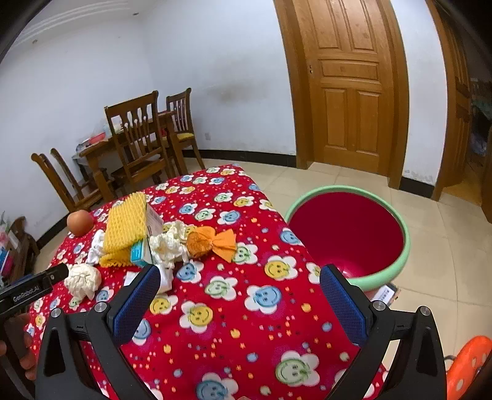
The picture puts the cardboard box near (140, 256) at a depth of 20 centimetres.
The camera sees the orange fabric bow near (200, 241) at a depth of 24 centimetres.
